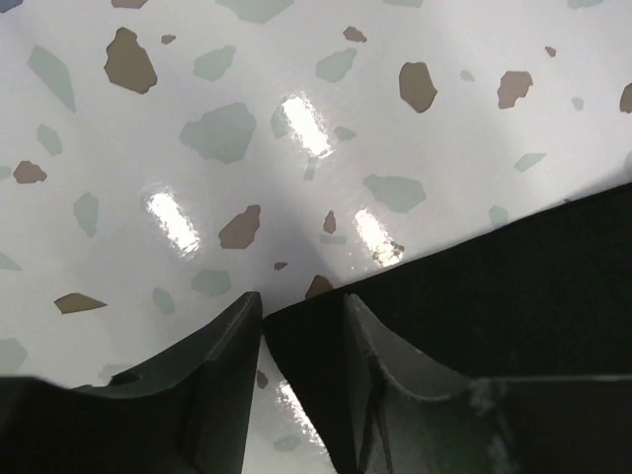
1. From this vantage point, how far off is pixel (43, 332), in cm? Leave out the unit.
14.6
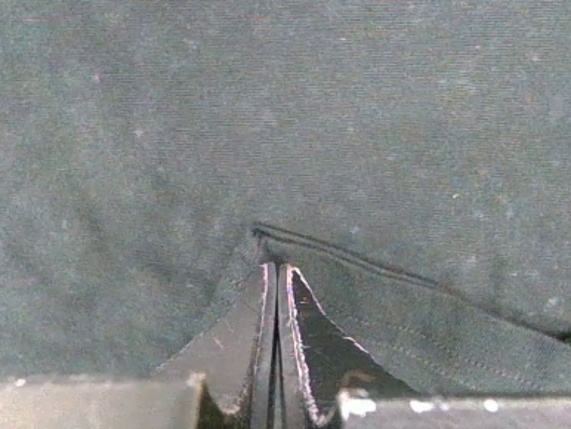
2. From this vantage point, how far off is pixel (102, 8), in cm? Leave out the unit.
13.2
